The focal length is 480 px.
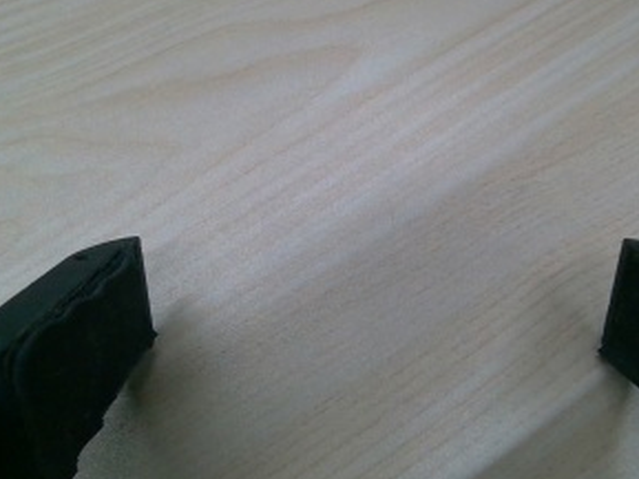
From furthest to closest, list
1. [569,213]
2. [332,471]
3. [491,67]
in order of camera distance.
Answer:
1. [491,67]
2. [569,213]
3. [332,471]

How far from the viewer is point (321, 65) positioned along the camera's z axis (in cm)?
13.1

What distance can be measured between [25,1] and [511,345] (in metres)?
0.167

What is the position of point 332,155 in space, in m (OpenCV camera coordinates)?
(0.003, -0.021, 0.118)

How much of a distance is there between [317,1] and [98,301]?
112mm

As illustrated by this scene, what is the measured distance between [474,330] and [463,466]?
2.6 cm

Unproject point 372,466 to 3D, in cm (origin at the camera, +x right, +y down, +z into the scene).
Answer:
(1.0, 4.2, 8.7)

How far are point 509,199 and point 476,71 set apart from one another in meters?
0.041

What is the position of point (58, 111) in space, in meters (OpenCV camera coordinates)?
(-0.068, -0.034, 0.126)

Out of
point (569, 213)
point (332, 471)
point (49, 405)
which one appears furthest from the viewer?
point (569, 213)

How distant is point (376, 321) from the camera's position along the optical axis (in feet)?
0.326

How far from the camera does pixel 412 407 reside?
0.301ft

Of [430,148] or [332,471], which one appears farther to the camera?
[430,148]

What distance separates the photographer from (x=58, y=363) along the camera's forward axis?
0.065 meters

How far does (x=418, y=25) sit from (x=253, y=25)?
0.048 meters

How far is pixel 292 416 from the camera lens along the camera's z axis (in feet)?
0.301

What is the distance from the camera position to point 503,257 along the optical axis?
0.344ft

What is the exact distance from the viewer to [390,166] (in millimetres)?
116

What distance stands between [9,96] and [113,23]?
36 millimetres

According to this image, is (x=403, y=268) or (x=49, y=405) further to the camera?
(x=403, y=268)

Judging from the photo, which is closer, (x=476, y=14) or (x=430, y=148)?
(x=430, y=148)

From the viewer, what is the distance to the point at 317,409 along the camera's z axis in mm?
92

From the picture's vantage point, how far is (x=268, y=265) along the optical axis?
10.6 centimetres
